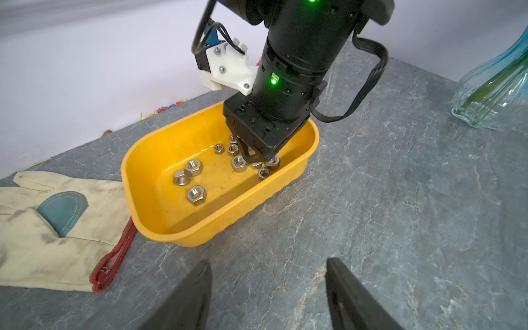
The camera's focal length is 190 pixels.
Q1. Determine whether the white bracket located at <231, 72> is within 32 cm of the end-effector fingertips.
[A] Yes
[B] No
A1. [A]

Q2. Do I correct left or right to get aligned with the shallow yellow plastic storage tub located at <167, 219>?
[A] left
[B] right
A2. [A]

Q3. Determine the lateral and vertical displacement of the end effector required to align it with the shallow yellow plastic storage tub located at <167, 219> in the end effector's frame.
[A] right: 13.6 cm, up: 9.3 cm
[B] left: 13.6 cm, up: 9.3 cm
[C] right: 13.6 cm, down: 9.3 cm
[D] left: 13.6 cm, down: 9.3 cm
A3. [D]

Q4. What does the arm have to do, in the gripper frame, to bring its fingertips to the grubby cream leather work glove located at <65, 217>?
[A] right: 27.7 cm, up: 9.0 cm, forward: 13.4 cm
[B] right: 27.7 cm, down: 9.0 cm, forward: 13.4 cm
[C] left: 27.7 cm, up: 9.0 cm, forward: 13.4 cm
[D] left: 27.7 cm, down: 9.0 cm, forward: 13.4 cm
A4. [D]

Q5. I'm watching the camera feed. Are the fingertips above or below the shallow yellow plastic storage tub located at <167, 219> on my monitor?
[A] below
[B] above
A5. [A]

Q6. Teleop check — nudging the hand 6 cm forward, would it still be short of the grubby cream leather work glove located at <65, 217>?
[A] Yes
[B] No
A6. [A]

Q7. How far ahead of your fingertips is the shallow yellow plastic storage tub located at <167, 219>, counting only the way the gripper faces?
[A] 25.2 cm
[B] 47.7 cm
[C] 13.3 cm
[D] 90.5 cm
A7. [C]

